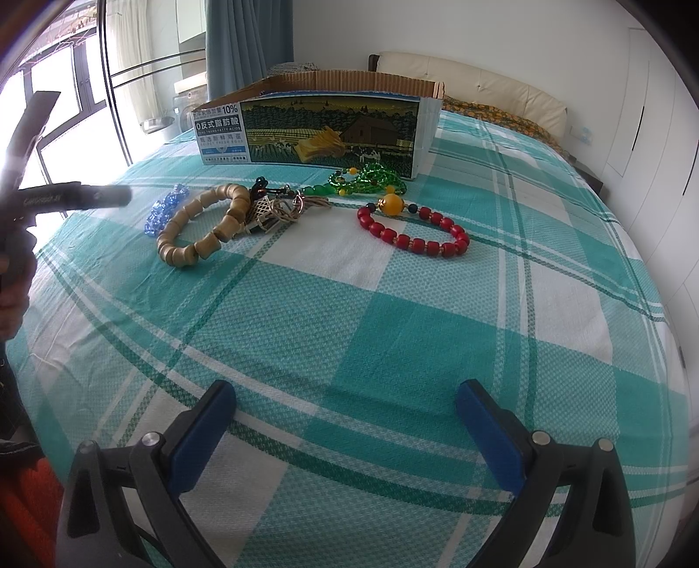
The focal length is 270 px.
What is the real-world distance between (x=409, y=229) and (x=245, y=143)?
0.703ft

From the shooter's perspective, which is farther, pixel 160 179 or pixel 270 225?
pixel 160 179

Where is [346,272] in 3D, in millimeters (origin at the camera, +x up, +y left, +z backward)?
(17, -1, -156)

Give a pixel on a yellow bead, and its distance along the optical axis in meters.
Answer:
[392, 205], 0.187 meters

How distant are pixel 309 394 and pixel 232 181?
0.771 ft

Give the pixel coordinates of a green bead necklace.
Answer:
[367,179]

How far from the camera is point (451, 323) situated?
13.3cm

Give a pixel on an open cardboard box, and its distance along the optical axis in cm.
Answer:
(315,127), 21.8 cm

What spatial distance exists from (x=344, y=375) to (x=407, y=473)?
0.169 feet

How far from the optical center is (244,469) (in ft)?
0.291

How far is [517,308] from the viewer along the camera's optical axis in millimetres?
138

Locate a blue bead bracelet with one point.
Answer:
(164,208)

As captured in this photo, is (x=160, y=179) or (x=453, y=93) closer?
(x=160, y=179)

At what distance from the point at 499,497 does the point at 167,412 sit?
15.4cm

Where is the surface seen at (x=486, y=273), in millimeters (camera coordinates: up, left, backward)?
(19, -92, -157)

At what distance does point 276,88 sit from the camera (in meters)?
0.340

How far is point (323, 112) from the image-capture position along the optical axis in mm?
203

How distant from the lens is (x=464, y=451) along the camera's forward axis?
9.2 cm

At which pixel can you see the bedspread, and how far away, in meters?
(350, 328), 0.132 meters

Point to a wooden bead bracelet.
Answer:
(205, 223)

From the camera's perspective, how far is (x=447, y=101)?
148.0cm

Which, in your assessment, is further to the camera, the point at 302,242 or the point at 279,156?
the point at 279,156

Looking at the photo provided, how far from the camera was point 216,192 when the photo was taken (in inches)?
7.84
